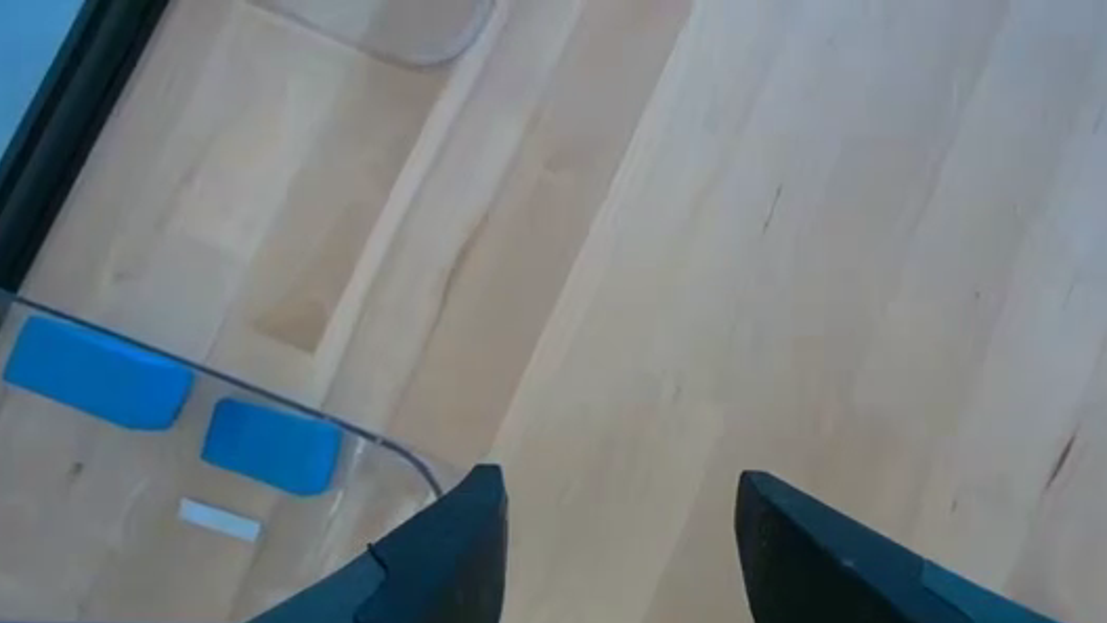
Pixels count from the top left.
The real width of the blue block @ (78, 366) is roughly 0.035 m.
